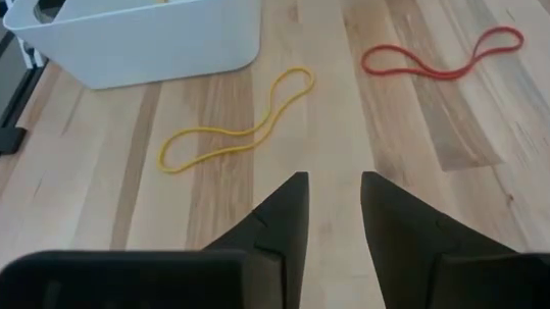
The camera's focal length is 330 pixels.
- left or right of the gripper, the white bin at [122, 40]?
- Left, that's it.
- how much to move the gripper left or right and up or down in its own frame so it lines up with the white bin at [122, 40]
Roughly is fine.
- Shift 16 centimetres to the left and 3 centimetres up.
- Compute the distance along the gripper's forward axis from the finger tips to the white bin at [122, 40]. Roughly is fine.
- 17 centimetres in the pointing direction.
